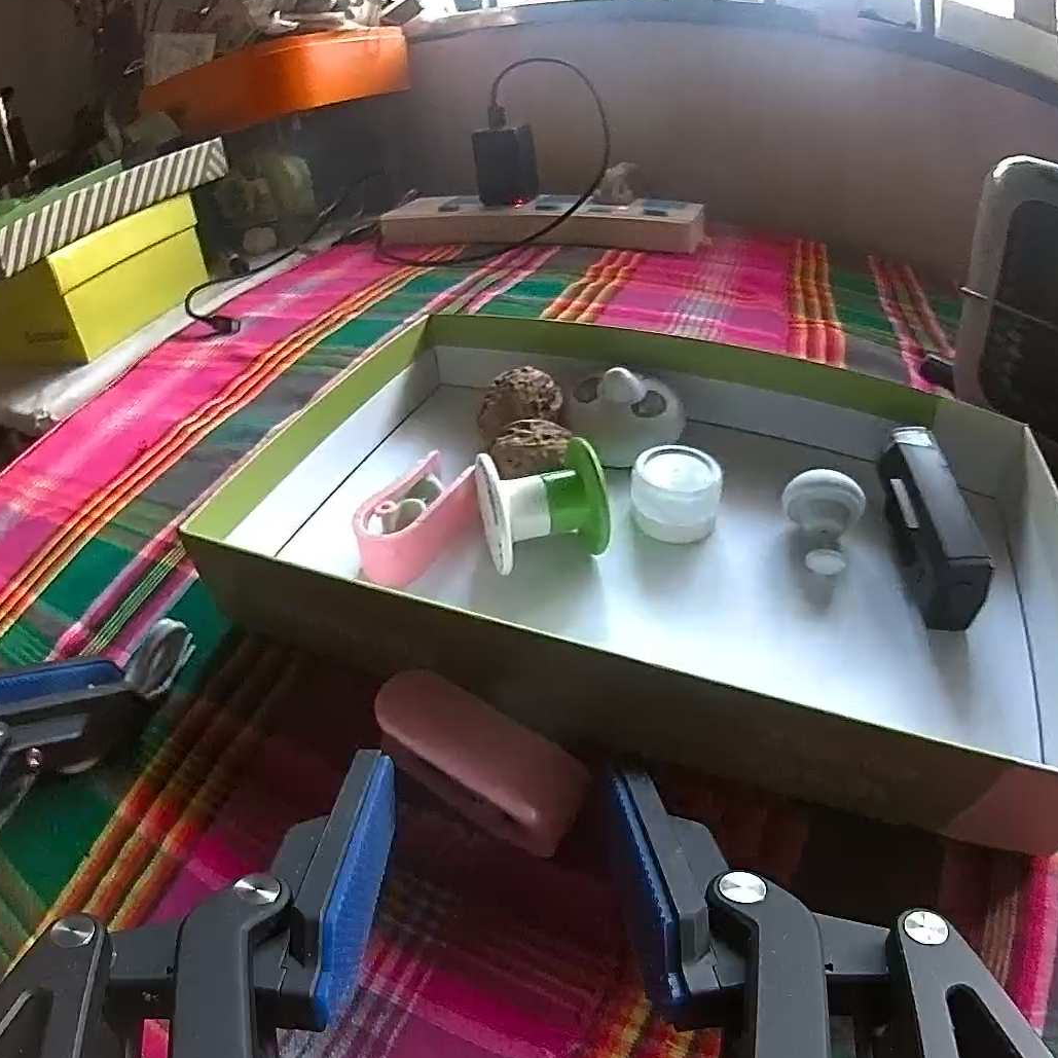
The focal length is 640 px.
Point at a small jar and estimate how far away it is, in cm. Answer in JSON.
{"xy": [677, 491], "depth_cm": 17.1}
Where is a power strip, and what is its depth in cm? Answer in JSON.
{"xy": [543, 219], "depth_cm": 39.9}
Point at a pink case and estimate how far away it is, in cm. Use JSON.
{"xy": [486, 764], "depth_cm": 12.0}
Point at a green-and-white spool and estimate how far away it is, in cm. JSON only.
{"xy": [548, 507], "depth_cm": 16.6}
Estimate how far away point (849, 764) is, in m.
0.107
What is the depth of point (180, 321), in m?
0.408
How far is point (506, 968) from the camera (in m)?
0.112
